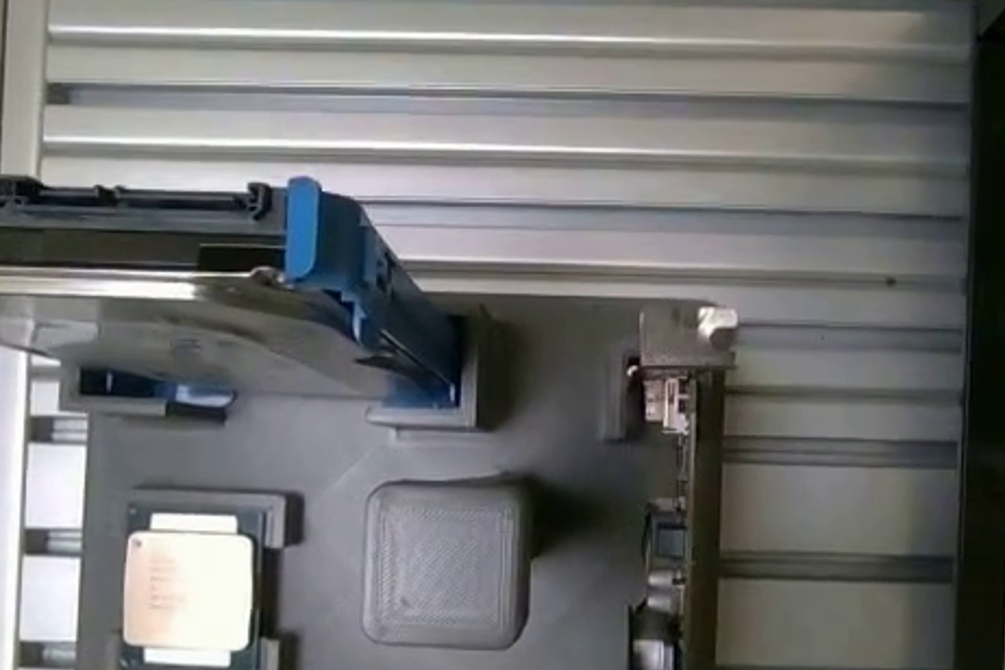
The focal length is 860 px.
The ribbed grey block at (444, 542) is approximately 1.1 inches in width.
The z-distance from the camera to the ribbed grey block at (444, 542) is 5.9 inches.
